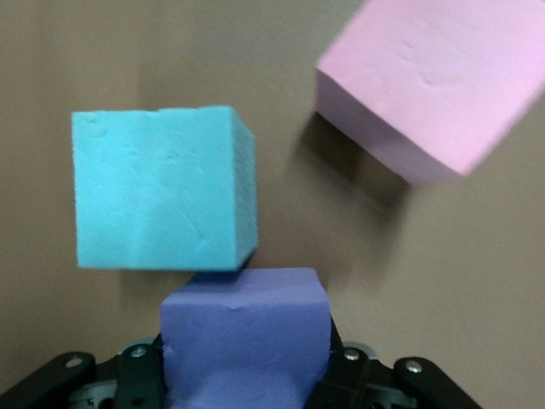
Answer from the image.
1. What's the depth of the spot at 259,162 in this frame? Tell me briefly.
About 176 millimetres.
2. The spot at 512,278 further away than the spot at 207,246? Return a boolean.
True
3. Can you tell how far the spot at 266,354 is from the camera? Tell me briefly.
112 millimetres, roughly.
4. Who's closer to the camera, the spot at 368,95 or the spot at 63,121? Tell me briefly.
The closer one is the spot at 368,95.
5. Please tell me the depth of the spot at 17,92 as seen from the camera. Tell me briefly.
Its depth is about 186 millimetres.
